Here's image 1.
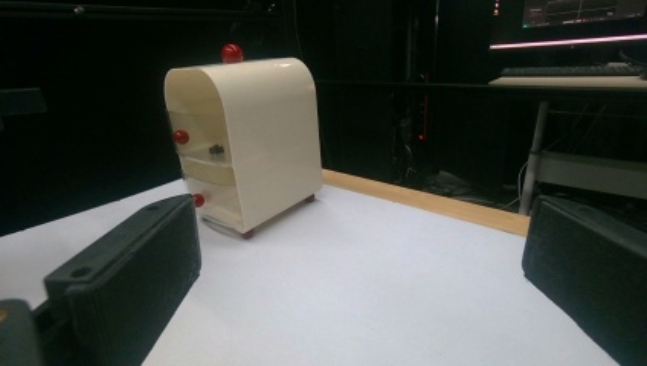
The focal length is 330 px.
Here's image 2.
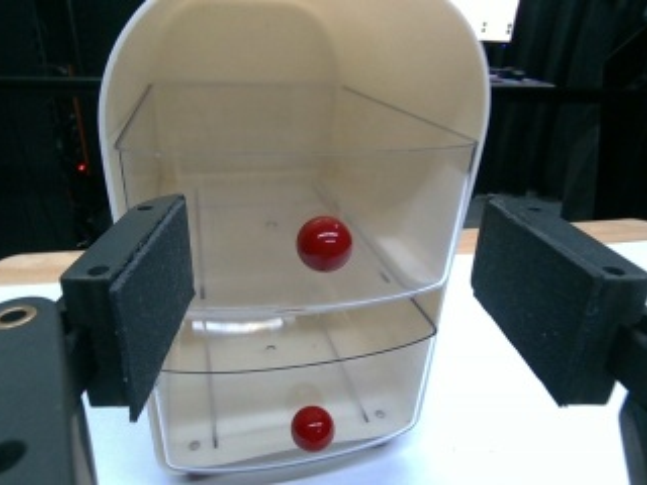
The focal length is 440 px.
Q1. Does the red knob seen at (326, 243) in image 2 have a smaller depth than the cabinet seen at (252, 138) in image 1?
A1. yep

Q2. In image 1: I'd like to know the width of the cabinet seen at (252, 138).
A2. 19.2 centimeters

